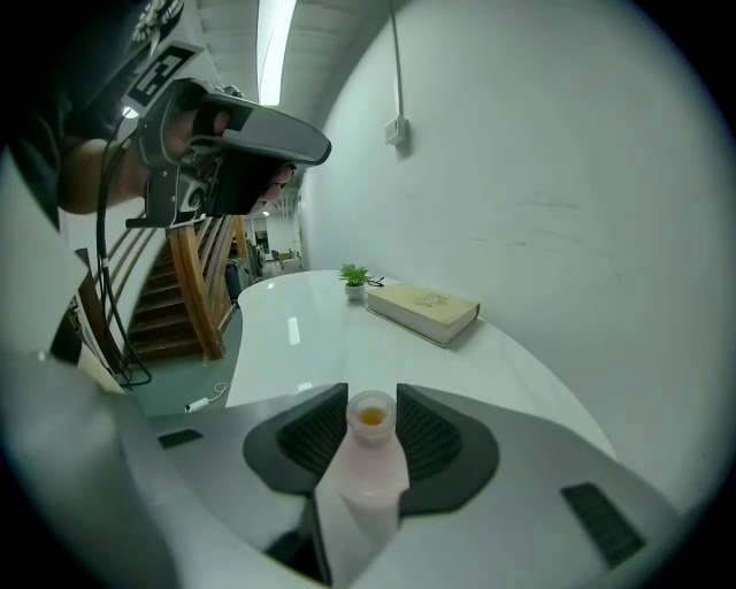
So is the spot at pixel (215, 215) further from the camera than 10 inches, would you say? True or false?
false
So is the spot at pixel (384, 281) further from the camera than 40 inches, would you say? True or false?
false
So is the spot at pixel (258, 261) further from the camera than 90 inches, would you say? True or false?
true
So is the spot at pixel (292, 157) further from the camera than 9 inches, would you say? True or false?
false
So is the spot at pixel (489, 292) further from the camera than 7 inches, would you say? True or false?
true
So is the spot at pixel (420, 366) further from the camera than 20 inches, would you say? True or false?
false
